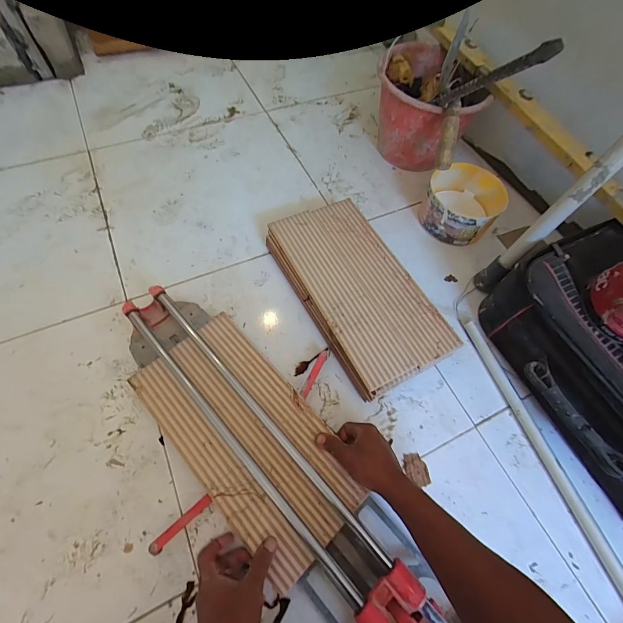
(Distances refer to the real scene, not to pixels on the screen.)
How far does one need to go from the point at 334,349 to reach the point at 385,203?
43.5 centimetres

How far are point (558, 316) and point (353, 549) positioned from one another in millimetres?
469

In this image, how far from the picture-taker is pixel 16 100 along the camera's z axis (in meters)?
0.968

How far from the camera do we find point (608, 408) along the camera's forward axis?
0.481 metres

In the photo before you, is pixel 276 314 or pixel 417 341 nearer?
pixel 417 341

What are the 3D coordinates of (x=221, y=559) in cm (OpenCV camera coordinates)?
(-12.3, 34.2, 45.3)

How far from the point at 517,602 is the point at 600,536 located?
29.9 cm

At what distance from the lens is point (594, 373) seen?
48.2 centimetres

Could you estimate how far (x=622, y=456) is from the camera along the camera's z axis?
0.485m

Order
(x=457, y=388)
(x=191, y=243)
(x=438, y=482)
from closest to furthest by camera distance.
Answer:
(x=438, y=482), (x=457, y=388), (x=191, y=243)

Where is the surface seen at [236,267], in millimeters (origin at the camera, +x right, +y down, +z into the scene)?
(-163, -97, 720)

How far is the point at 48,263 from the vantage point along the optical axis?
0.702 metres

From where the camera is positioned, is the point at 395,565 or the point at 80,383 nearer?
the point at 395,565

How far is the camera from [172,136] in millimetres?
920

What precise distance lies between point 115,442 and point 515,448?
68.0 centimetres

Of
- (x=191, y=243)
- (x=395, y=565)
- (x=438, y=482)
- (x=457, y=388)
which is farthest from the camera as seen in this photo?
(x=191, y=243)

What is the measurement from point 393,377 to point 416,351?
0.063 meters

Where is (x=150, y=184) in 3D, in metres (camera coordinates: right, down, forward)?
(-0.403, -0.317, 0.823)

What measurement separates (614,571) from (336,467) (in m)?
0.439

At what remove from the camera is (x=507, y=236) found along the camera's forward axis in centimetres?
78.8

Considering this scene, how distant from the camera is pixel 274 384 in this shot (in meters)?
0.567

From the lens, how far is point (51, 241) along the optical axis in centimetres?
72.7

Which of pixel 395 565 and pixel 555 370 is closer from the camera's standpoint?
pixel 395 565
